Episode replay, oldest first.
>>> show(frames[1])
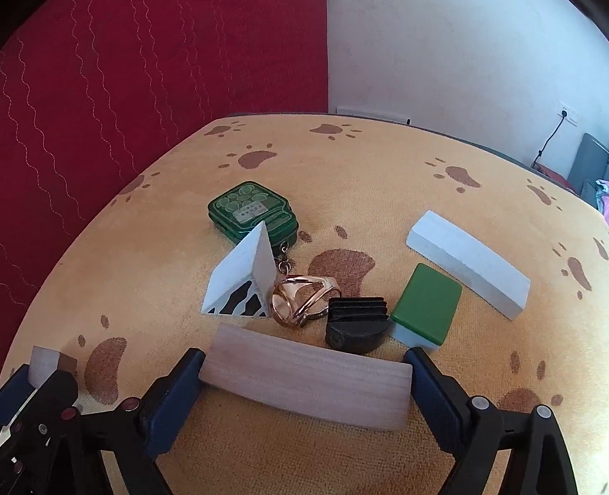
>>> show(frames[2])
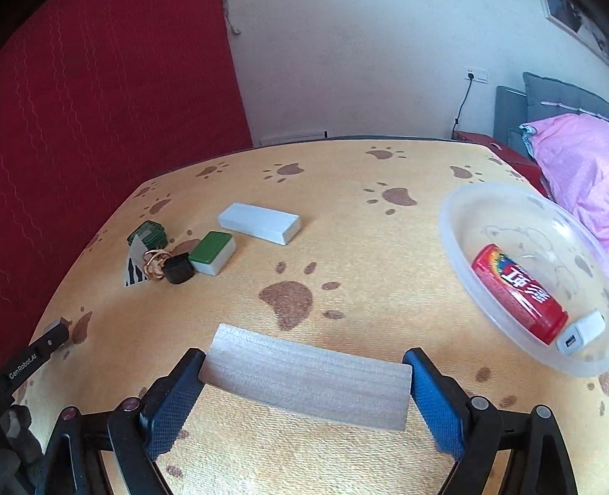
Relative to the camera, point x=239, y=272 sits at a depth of 220mm.
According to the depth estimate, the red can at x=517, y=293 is 132mm from the camera.
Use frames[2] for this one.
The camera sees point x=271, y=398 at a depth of 88mm.
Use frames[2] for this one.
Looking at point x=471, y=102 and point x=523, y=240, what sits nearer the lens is point x=523, y=240.
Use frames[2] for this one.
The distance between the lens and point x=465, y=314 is 156mm.
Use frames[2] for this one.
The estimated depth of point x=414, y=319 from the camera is 160mm.
